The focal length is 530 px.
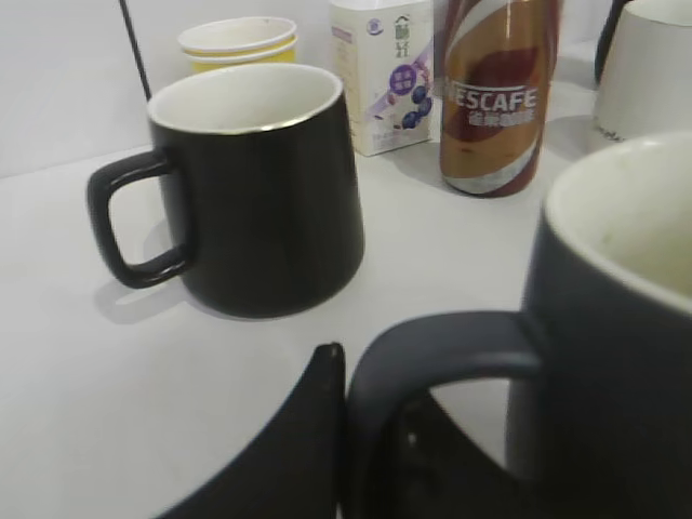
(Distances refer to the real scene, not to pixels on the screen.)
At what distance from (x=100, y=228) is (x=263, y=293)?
6.7 centimetres

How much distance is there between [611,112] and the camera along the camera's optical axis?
31.4 cm

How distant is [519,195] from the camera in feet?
1.007

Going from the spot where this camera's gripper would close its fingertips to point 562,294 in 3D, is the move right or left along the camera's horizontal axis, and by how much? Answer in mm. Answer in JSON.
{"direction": "right", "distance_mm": 31}

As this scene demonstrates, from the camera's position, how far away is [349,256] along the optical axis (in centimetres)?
24.2

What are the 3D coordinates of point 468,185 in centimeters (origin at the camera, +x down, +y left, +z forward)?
(-3.2, -7.0, 30.6)

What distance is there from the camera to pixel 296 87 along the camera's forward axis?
248 mm

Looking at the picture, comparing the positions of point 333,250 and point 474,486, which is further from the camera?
point 333,250

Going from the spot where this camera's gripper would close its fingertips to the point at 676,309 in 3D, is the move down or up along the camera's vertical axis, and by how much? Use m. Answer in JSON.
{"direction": "up", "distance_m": 0.023}

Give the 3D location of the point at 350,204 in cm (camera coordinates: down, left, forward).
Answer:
(-1.6, -0.2, 23.5)

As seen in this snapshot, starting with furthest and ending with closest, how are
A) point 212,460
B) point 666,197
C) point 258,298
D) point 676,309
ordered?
point 258,298 → point 212,460 → point 666,197 → point 676,309

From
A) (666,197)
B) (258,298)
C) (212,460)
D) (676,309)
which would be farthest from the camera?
(258,298)

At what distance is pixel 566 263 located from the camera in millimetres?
81

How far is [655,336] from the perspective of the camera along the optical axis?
6.7 centimetres

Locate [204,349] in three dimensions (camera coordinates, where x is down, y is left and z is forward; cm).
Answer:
(4.5, 5.8, 21.9)

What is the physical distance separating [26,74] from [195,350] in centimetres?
24.7

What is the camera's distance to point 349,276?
0.807 feet

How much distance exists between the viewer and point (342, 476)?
0.094m

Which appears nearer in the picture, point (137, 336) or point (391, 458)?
point (391, 458)

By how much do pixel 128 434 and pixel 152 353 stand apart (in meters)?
0.039

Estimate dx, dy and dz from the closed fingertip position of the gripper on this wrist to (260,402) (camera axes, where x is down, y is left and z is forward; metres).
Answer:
(0.027, 0.034, 0.074)

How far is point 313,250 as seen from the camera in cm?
22.2

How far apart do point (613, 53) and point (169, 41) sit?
0.942ft

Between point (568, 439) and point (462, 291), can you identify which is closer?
point (568, 439)

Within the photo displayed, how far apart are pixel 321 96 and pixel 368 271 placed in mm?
84

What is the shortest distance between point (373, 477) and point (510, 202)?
236mm

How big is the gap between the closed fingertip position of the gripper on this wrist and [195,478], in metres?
0.084
